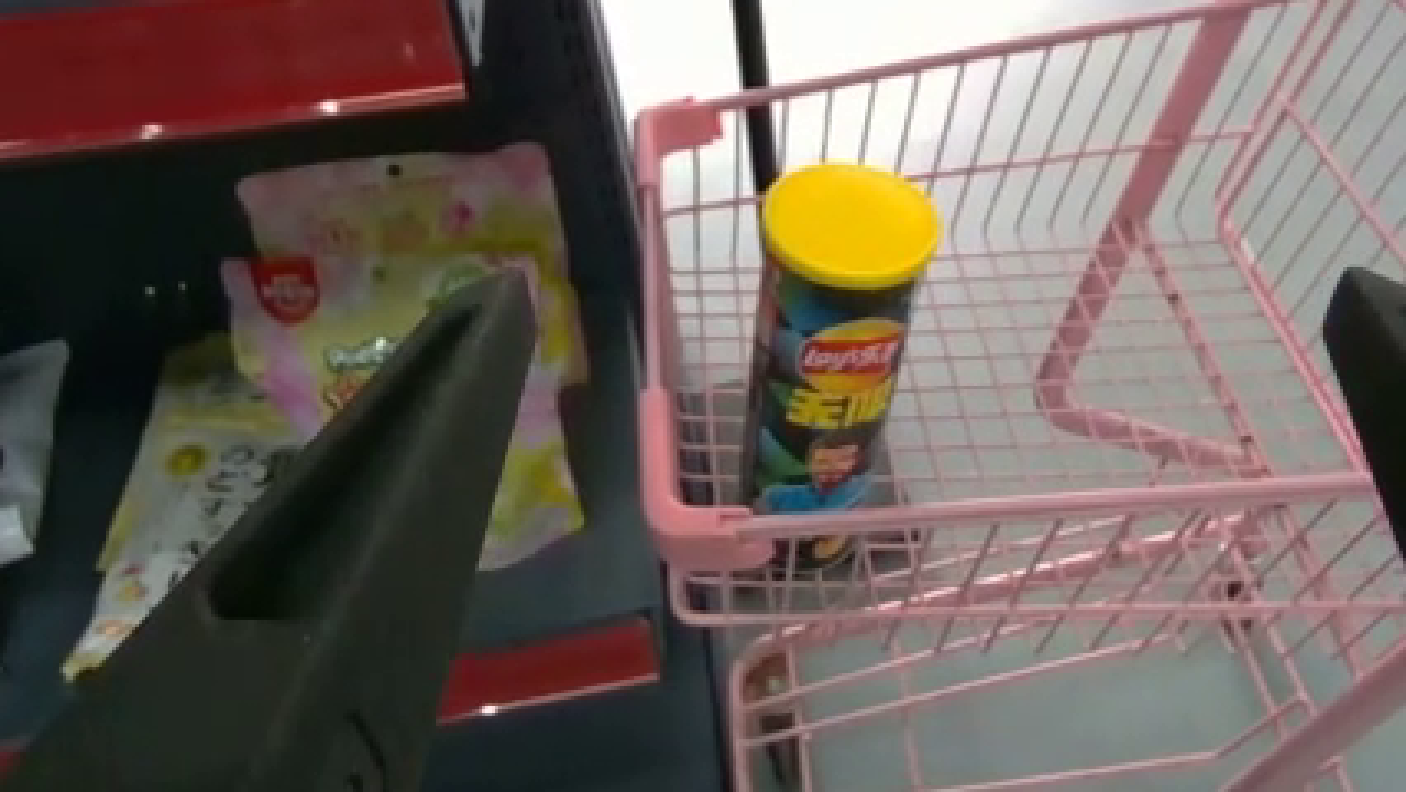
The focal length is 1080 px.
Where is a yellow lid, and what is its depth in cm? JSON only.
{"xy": [849, 216], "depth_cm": 41.0}
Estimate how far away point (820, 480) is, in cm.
48.0
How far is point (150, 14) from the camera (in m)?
0.314
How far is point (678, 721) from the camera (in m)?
1.010
